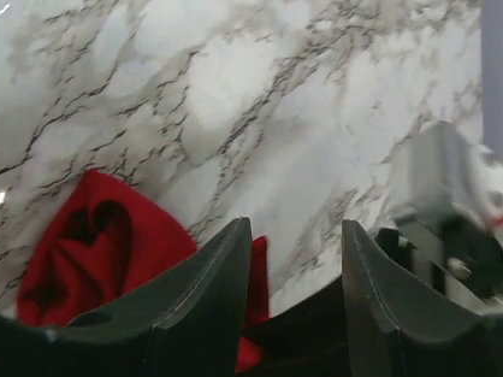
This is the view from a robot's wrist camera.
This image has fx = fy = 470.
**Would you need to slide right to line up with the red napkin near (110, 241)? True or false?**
false

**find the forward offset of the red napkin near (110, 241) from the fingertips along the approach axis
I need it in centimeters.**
1.5 cm more.

